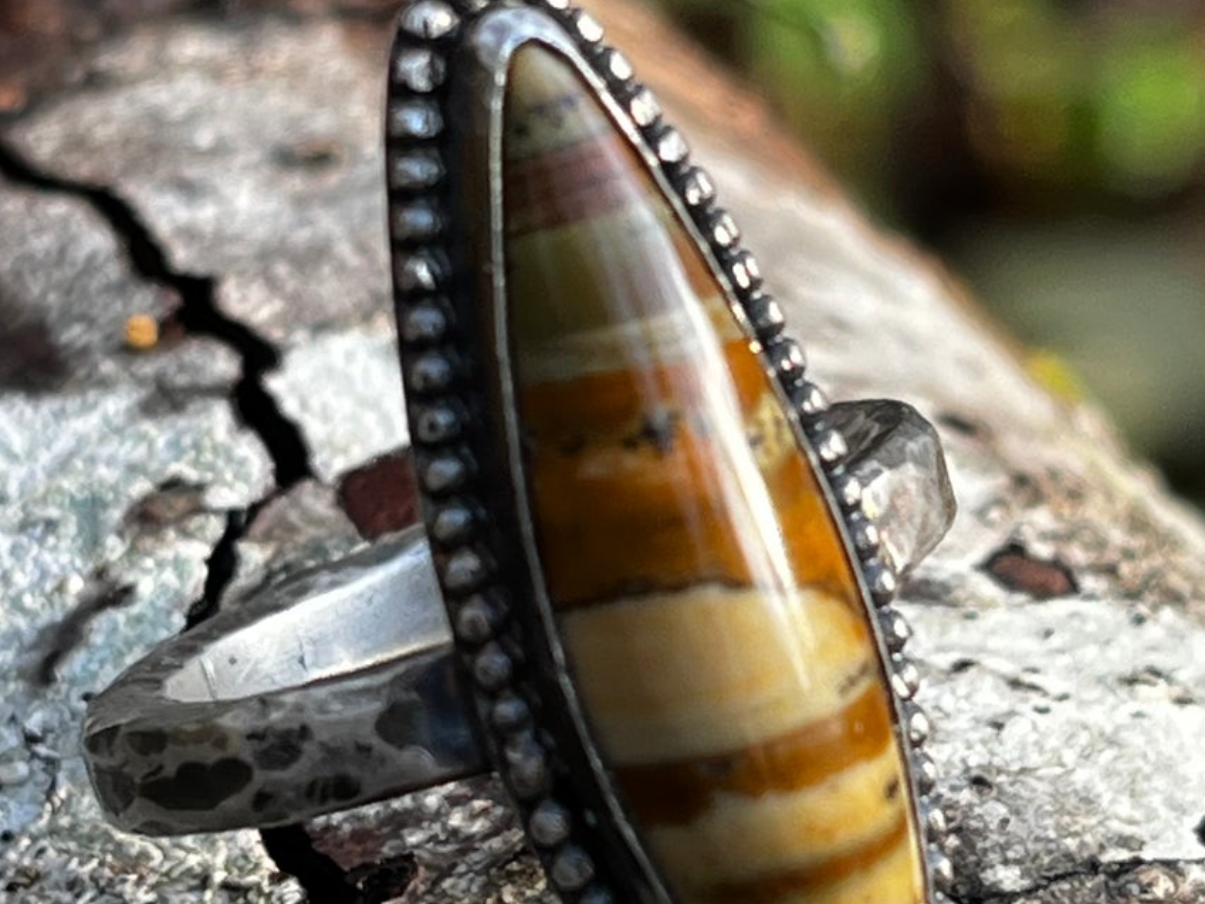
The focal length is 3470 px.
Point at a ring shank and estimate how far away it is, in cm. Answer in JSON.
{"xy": [378, 670], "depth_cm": 8.0}
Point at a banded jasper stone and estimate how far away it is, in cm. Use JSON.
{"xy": [717, 626], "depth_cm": 8.0}
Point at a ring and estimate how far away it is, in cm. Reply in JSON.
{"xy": [620, 626], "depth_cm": 8.0}
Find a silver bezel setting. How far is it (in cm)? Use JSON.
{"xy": [520, 612], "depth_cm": 8.1}
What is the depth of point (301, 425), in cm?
9.6
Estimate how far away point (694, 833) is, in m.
0.080
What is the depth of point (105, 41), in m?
0.106
